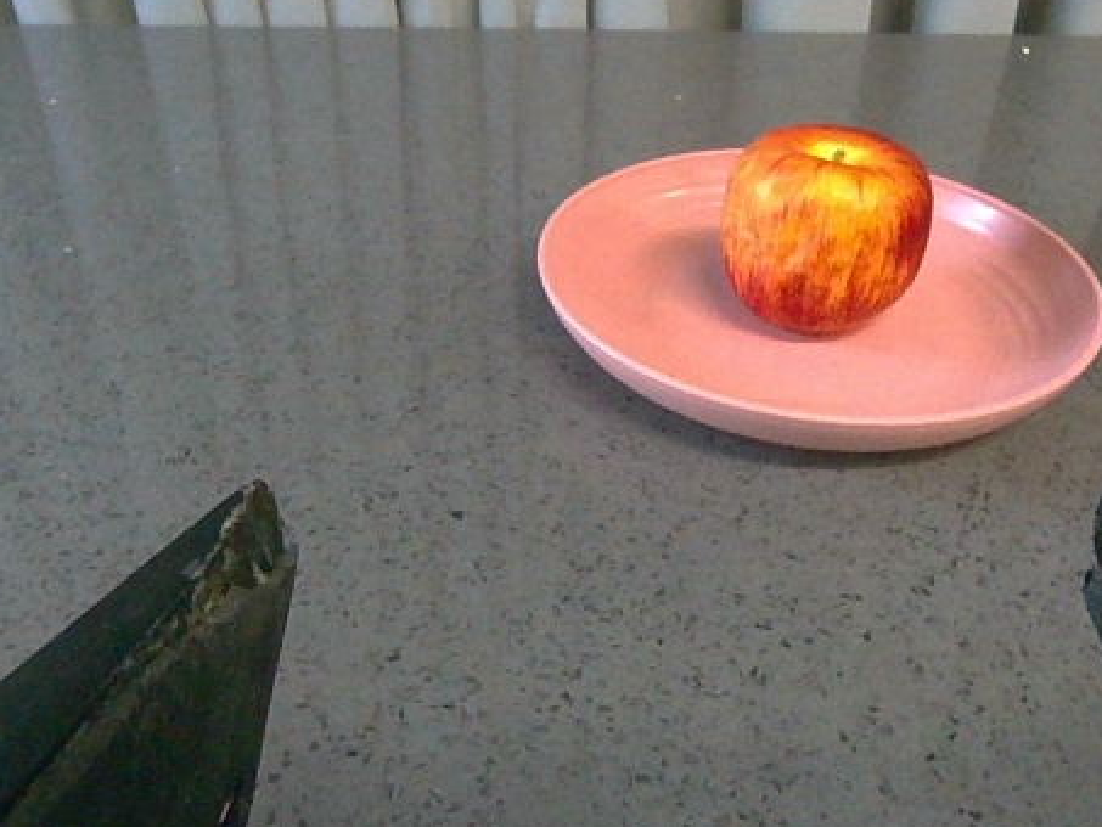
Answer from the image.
Query: Would you mind estimating how wide the apple is? A rough figure will do.
Result: ~6 cm
Query: I'm trying to tell which is farther from the camera, the apple or the plate.
Result: the plate
